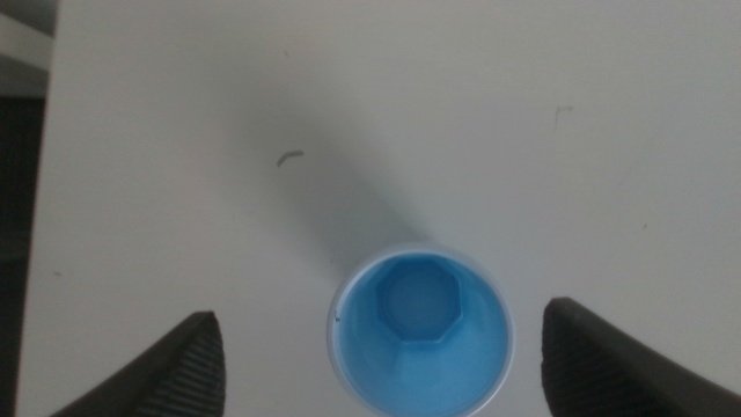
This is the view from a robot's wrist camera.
estimated depth of the cup at (420, 331) ... 271mm
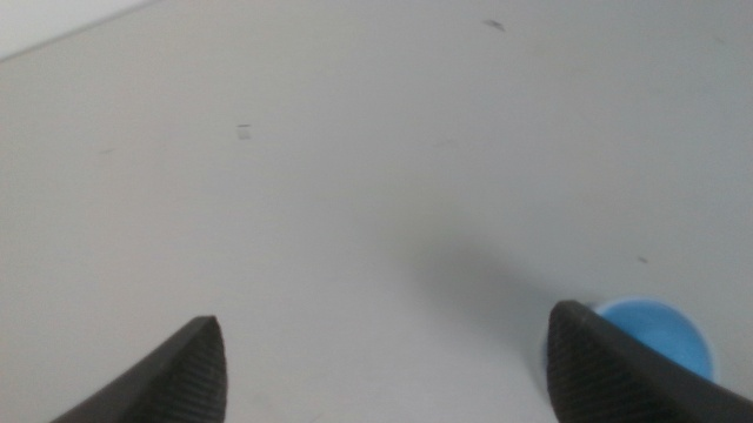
estimated depth of the cup at (661, 336) ... 362mm
